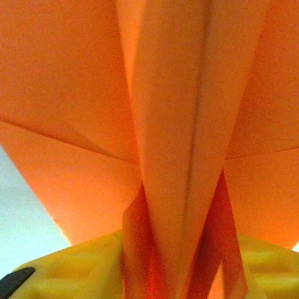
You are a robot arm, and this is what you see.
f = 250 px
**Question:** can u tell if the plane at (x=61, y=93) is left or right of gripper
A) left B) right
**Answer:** A)

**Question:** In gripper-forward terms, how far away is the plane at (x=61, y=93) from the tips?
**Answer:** 13 mm

